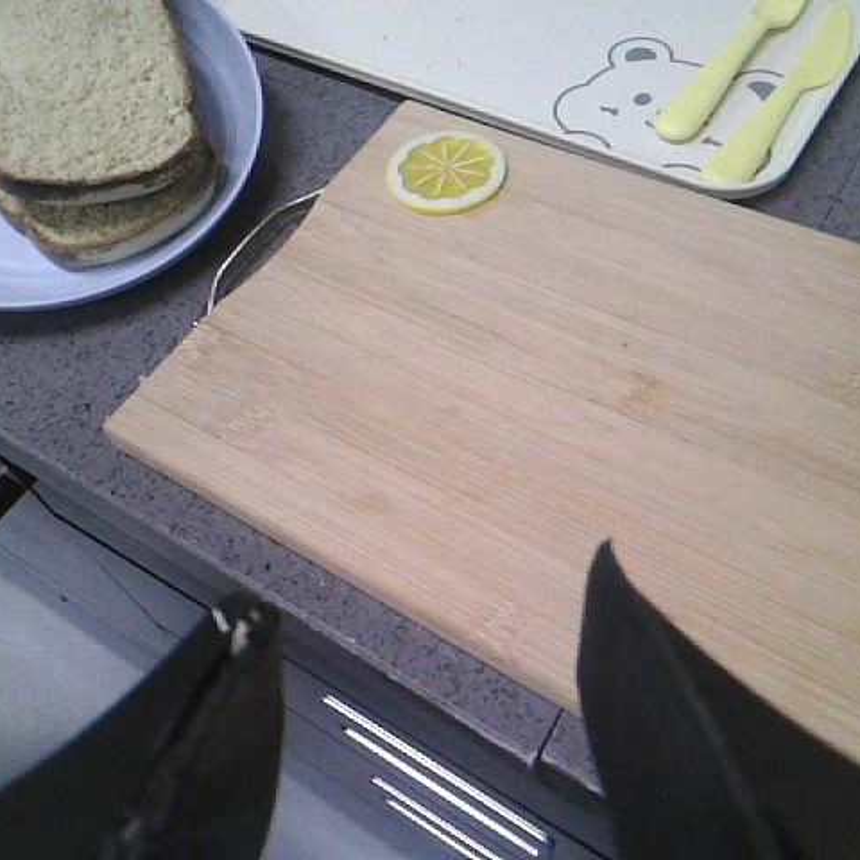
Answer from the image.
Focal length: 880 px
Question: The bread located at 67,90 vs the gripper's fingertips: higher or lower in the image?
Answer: Higher

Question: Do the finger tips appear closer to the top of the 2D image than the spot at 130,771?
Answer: Yes

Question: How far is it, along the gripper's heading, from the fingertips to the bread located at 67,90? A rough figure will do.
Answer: Around 35 centimeters

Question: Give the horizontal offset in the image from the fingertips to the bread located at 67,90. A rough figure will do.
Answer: 17 centimeters left

